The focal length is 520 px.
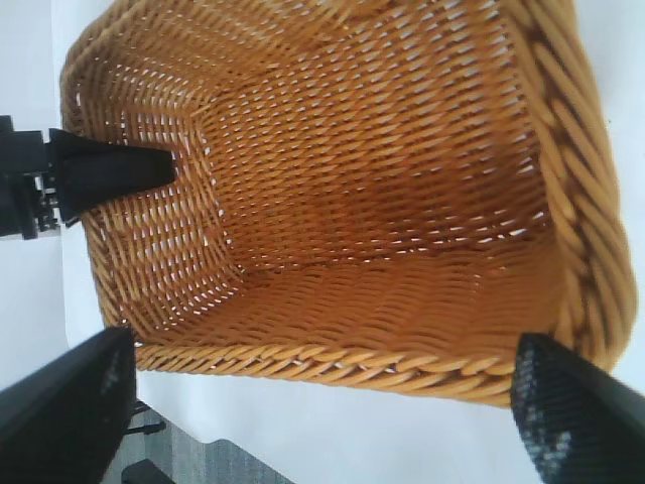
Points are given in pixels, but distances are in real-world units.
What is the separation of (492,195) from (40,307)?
80.1cm

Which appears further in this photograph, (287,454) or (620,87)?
(287,454)

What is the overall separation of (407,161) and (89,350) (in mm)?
218

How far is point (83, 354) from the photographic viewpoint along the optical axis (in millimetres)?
100

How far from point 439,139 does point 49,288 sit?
30.61 inches

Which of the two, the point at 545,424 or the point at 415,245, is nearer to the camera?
the point at 545,424

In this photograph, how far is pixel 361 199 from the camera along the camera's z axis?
1.028 ft

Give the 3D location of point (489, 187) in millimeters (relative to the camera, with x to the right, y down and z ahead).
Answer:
(77, -26, 266)

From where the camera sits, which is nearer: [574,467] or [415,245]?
[574,467]

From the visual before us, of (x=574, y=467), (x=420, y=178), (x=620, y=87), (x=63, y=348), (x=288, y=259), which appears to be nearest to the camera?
(x=574, y=467)

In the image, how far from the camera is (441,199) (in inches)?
11.07

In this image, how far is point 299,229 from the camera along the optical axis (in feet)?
1.138

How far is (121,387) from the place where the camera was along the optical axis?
0.367ft

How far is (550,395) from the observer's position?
0.106 metres

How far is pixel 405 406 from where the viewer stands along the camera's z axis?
0.336 meters

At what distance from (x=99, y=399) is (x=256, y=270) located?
271 mm

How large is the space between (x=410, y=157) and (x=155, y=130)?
180 millimetres

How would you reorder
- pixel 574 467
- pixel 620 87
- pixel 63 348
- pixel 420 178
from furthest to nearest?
pixel 63 348, pixel 420 178, pixel 620 87, pixel 574 467

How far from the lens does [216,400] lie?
50.4cm

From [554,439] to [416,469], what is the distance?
256mm

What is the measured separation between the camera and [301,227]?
0.345 meters

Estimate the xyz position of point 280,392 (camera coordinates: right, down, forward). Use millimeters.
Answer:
(-49, 129, 431)

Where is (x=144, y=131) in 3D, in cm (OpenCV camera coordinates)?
(-13.1, -7.1, 34.6)
